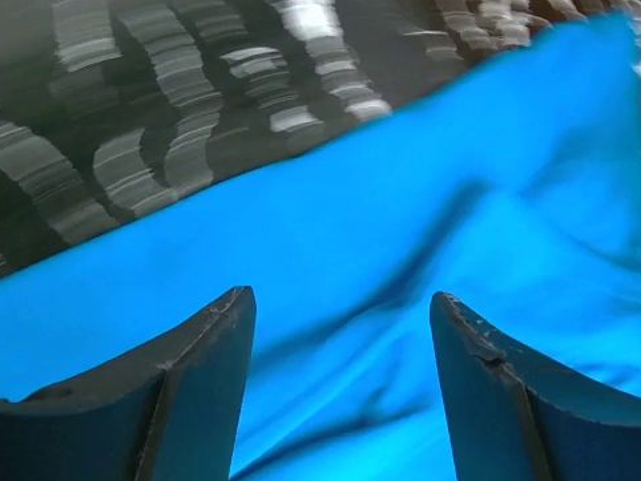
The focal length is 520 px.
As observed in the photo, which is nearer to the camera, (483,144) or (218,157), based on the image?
(218,157)

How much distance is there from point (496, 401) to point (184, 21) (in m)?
0.205

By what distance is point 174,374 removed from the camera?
0.086m

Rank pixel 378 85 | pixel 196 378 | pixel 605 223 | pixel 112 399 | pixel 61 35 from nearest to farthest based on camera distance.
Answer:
pixel 112 399 < pixel 196 378 < pixel 61 35 < pixel 378 85 < pixel 605 223

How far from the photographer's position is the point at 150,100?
0.220m

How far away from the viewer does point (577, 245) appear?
28.0 cm

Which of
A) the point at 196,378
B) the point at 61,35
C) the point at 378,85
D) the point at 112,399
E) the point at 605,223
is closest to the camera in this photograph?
the point at 112,399

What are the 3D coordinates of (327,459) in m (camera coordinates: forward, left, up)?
(0.236, -0.003, -0.100)

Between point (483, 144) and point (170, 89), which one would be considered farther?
point (483, 144)

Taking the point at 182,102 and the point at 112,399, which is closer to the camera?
the point at 112,399

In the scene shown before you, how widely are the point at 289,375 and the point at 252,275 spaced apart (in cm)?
4.7

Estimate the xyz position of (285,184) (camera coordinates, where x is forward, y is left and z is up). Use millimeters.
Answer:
(230, 15, 25)

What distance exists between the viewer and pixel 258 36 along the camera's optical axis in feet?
0.773

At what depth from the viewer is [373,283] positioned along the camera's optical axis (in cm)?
24.3

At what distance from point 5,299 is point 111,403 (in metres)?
0.159

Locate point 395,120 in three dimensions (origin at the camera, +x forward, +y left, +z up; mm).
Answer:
(249, -36, 58)

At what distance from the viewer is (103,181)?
0.214 m

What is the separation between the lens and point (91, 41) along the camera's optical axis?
0.212m

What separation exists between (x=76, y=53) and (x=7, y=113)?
0.035 m

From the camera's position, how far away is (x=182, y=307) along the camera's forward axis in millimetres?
217

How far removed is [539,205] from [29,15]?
0.247m

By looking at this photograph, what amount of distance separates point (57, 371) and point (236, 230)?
87 mm

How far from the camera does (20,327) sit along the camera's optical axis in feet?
0.652
